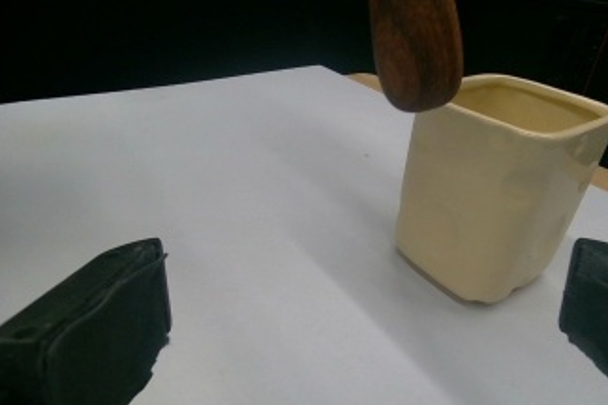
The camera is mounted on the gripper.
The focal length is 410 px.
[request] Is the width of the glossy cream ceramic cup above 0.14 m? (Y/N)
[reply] N.
